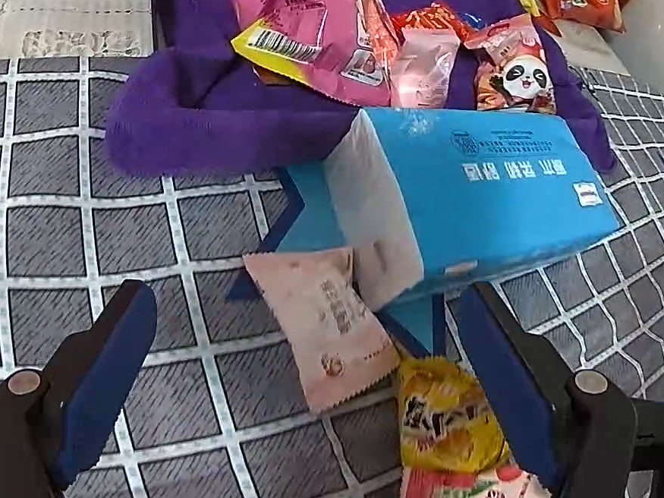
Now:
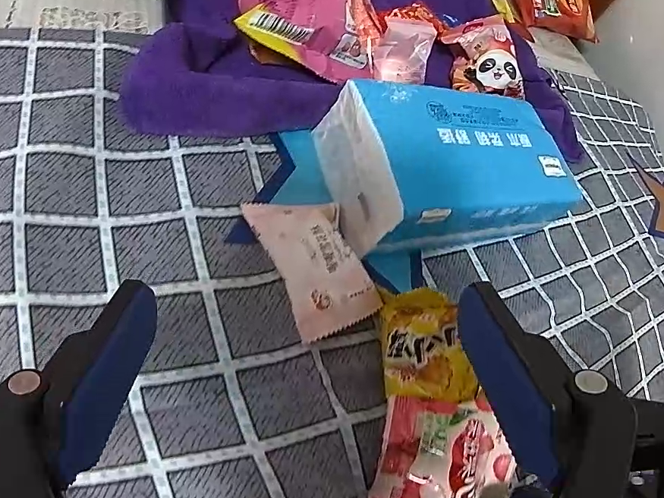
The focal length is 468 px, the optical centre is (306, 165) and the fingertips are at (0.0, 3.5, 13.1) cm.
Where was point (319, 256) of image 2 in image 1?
[330, 317]
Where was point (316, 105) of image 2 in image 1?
[325, 137]
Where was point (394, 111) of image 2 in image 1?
[413, 147]
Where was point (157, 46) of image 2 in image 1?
[146, 76]
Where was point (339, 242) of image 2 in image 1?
[352, 299]
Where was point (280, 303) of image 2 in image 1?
[287, 366]
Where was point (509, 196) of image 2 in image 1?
[542, 236]
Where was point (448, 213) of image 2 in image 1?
[475, 265]
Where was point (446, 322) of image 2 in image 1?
[468, 399]
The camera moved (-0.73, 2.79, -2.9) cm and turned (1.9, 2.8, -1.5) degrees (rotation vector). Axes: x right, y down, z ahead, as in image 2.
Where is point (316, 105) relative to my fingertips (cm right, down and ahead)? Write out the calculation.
Same point in image 1: (325, 137)
Lens distortion: small
Without the rotation = (325, 137) rotated by (-1.9, -2.8, 1.5) degrees = (303, 153)
Shift in y = 153 − 105 = 48 px
Pixels from centre = 153 − 165 = -12 px
Depth = (focal length × move down − pixels from centre × move ahead) ÷ shift = (468 × 2.79 − (-12) × (-2.9)) ÷ 48 = (1305.72 − 34.8) ÷ 48 = 1270.92 ÷ 48 = 26.5 cm
Right of the camera = (x − centre x) × depth ÷ focal length = (316 − 306) × 26.5 ÷ 468 = 0.6 cm
Down from the camera = (y − centre y) × depth ÷ focal length = (105 − 165) × 26.5 ÷ 468 = -3.4 cm
From the fingertips = (right, down, depth) − fingertips = (0.6, -3.4, 26.5) − (0.0, 3.5, 13.1) = (0.6, -6.9, 13.4) cm
Would closing now pinch that exact spot? no
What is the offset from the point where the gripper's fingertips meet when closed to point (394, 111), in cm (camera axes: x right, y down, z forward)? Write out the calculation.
Same point in image 1: (413, 147)
Lens distortion: small
Without the rotation = (413, 147) rotated by (-1.9, -2.8, 1.5) degrees = (389, 165)
Shift in y = 165 − 111 = 54 px
Pixels from centre = 165 − 165 = 0 px
Depth = (focal length × move down − pixels from centre × move ahead) ÷ shift = (468 × 2.79 − 0 × (-2.9)) ÷ 54 = (1305.72 − 0) ÷ 54 = 1305.72 ÷ 54 = 24.2 cm
Right of the camera = (x − centre x) × depth ÷ focal length = (394 − 306) × 24.2 ÷ 468 = 4.6 cm
Down from the camera = (y − centre y) × depth ÷ focal length = (111 − 165) × 24.2 ÷ 468 = -2.8 cm
From the fingertips = (right, down, depth) − fingertips = (4.6, -2.8, 24.2) − (0.0, 3.5, 13.1) = (4.6, -6.3, 11.1) cm
Would closing now pinch that exact spot? no
